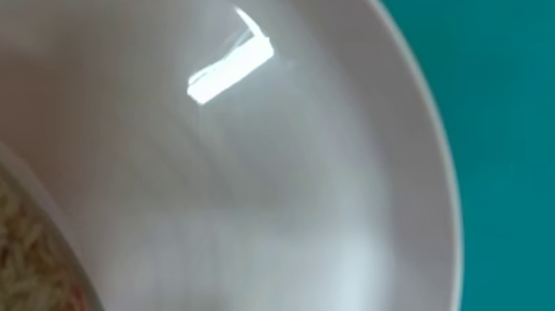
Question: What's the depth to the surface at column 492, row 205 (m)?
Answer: Close to 0.14m.

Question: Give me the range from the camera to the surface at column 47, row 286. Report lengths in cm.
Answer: 10cm from the camera.

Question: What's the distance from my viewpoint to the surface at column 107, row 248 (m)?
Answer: 0.12m from the camera.

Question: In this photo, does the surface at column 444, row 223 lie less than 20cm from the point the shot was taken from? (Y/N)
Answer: Y

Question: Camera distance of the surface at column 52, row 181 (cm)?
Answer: It's about 11cm away.

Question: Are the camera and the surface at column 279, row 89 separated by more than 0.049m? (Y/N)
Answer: Y

